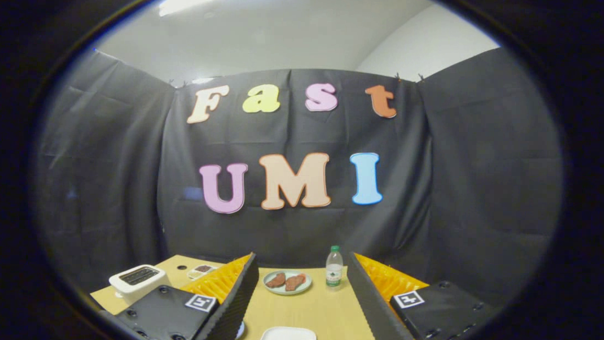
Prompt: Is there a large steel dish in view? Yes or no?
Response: no

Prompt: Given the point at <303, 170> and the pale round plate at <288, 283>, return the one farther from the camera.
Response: the point at <303, 170>

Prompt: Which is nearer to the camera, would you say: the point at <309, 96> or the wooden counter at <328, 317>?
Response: the wooden counter at <328, 317>

